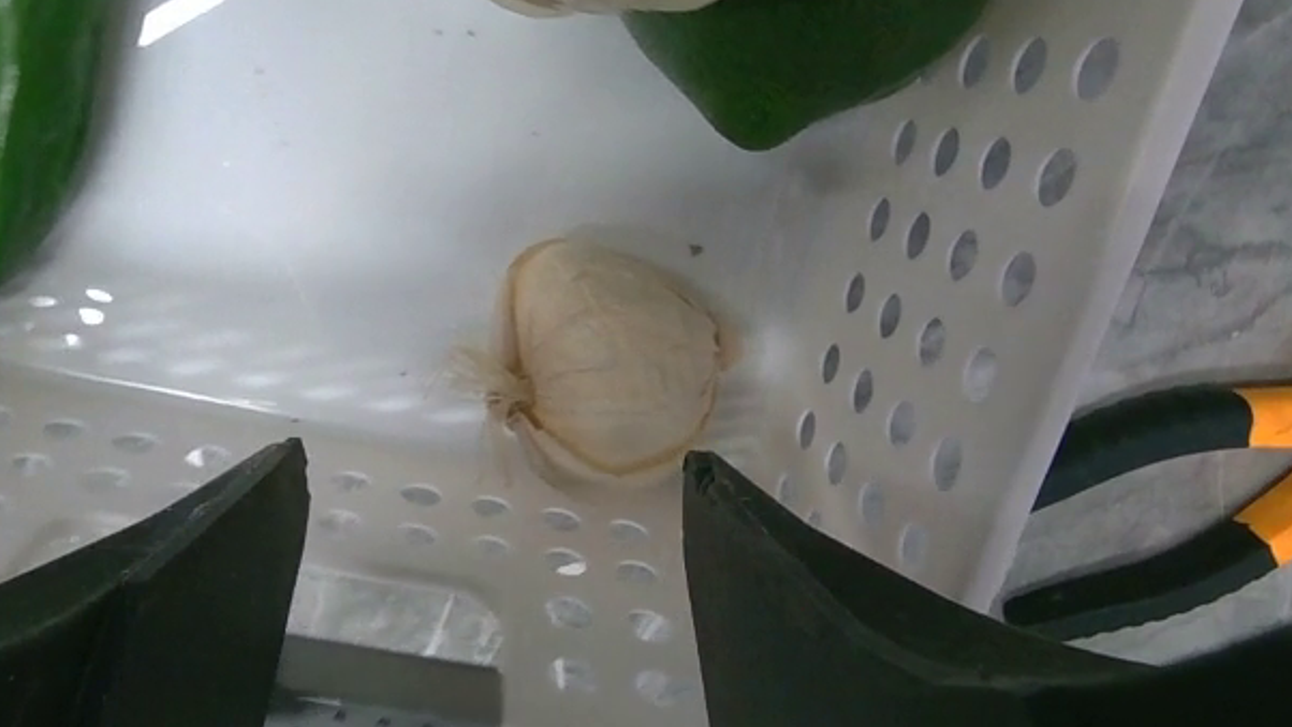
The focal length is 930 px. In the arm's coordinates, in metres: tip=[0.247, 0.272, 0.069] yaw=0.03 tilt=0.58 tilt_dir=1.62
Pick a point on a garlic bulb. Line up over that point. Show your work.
Garlic bulb: at (608, 361)
Spot straight below the gripper: (504, 358)
Error right in the image ≈ 0.022 m
Error up in the image ≈ 0.001 m
Image right, in the arm's axes = (cos(yaw), sin(yaw)) = (cos(0.03), sin(0.03)) = (1.000, 0.030)
Image up, in the arm's axes = (-sin(yaw), cos(yaw)) = (-0.030, 1.000)
Move = error right · image right + error up · image up = 0.022 · (1.000, 0.030) + 0.001 · (-0.030, 1.000) = (0.022, 0.002) m
New position = tip + move = (0.247, 0.272) + (0.022, 0.002) = (0.269, 0.274) m
Length of the move = √(0.022² + 0.002²) = 0.022 m
Lined up to begin with (within 0.02 m)? 0.022 ≥ 0.02, so no
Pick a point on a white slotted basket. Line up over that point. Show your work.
White slotted basket: at (930, 269)
Spot straight below the gripper: (504, 358)
Error right in the image ≈ 0.075 m
Error up in the image ≈ 0.028 m
Image right, in the arm's axes = (cos(yaw), sin(yaw)) = (cos(0.03), sin(0.03)) = (1.000, 0.030)
Image up, in the arm's axes = (-sin(yaw), cos(yaw)) = (-0.030, 1.000)
Move = error right · image right + error up · image up = 0.075 · (1.000, 0.030) + 0.028 · (-0.030, 1.000) = (0.074, 0.030) m
New position = tip + move = (0.247, 0.272) + (0.074, 0.030) = (0.321, 0.302) m
Length of the move = √(0.074² + 0.030²) = 0.080 m
Lined up to begin with (within 0.02 m)? 0.080 ≥ 0.02, so no
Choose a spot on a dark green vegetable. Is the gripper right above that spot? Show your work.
Dark green vegetable: at (855, 22)
Spot straight below the gripper: (504, 358)
Error right in the image ≈ 0.054 m
Error up in the image ≈ 0.067 m
Image right, in the arm's axes = (cos(yaw), sin(yaw)) = (cos(0.03), sin(0.03)) = (1.000, 0.030)
Image up, in the arm's axes = (-sin(yaw), cos(yaw)) = (-0.030, 1.000)
Move = error right · image right + error up · image up = 0.054 · (1.000, 0.030) + 0.067 · (-0.030, 1.000) = (0.052, 0.069) m
New position = tip + move = (0.247, 0.272) + (0.052, 0.069) = (0.299, 0.341) m
Length of the move = √(0.052² + 0.069²) = 0.086 m
Lined up (within 0.02 m)? 0.086 ≥ 0.02, so no
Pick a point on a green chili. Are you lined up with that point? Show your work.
Green chili: at (7, 54)
Spot straight below the gripper: (504, 358)
Error right in the image ≈ -0.085 m
Error up in the image ≈ 0.065 m
Image right, in the arm's axes = (cos(yaw), sin(yaw)) = (cos(0.03), sin(0.03)) = (1.000, 0.030)
Image up, in the arm's axes = (-sin(yaw), cos(yaw)) = (-0.030, 1.000)
Move = error right · image right + error up · image up = -0.085 · (1.000, 0.030) + 0.065 · (-0.030, 1.000) = (-0.087, 0.062) m
New position = tip + move = (0.247, 0.272) + (-0.087, 0.062) = (0.160, 0.334) m
Length of the move = √((-0.087)² + 0.062²) = 0.107 m
Lined up (within 0.02 m)? 0.107 ≥ 0.02, so no
